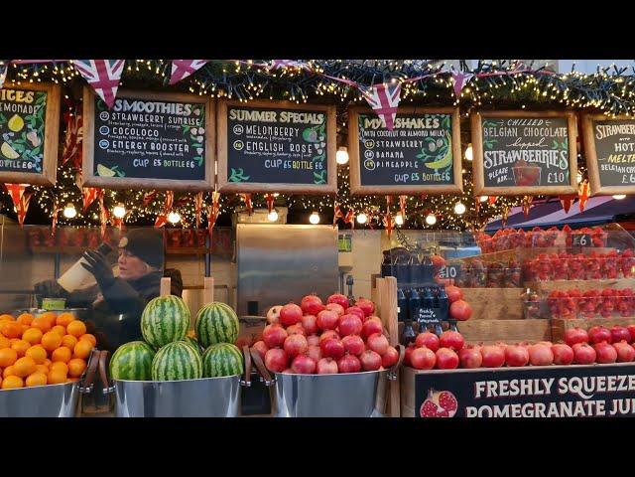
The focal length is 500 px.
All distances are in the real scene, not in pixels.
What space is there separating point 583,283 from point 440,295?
133 centimetres

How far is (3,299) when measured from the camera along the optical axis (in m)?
7.50

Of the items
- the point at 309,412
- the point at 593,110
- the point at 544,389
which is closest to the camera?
the point at 309,412

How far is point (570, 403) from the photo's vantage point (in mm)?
3189

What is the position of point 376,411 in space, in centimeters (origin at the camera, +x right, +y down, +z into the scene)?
(32, 95, 276)

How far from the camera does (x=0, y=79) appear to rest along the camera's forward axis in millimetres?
2795

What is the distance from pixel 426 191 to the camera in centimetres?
363

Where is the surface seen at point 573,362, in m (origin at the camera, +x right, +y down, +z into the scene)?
(1.71, 0.82, 3.35)

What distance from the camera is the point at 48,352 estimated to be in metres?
3.03

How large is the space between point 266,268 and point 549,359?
5743 millimetres

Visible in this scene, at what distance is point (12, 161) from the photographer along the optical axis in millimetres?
3043

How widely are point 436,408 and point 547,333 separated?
1.31 metres

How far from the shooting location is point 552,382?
319 cm

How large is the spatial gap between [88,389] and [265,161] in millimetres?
1772

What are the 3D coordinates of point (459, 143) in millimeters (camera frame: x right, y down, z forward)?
(1043, -694, 3688)

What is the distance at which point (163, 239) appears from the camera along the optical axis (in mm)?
7340

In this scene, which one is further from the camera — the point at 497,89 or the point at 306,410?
the point at 497,89

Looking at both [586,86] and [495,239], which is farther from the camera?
[495,239]

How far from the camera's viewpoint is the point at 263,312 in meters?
8.31

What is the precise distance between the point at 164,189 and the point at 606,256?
355 centimetres

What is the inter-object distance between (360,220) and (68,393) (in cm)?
772

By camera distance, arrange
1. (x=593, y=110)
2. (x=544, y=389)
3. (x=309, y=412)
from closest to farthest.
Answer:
(x=309, y=412), (x=544, y=389), (x=593, y=110)

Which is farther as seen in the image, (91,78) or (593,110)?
(593,110)
